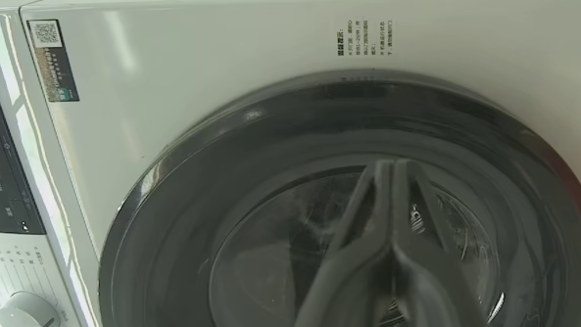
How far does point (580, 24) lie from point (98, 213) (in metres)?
0.47

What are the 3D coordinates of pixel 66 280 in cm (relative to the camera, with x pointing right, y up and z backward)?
(-23.7, -12.8, -59.5)

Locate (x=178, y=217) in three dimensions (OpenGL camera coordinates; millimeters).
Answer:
(-96, -49, -469)

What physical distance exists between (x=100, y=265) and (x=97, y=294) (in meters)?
0.06

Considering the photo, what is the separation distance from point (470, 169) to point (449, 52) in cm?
11.4

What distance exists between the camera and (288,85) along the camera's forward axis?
41.6 centimetres

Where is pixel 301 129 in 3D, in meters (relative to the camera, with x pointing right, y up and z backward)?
(0.010, 0.029, -0.427)

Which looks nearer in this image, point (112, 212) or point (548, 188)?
point (548, 188)

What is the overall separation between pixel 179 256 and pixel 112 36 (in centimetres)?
20.2

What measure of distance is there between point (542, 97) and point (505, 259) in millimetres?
179

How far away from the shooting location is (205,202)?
46.5 centimetres

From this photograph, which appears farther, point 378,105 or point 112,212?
point 112,212

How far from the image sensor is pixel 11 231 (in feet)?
1.92

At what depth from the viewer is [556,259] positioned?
43.9 centimetres

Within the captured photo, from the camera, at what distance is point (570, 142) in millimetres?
417

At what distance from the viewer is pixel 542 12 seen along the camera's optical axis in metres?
0.38

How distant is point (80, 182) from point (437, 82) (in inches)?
12.94

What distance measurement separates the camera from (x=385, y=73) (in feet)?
1.33

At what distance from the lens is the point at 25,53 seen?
453mm

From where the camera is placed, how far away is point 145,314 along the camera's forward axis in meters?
0.51
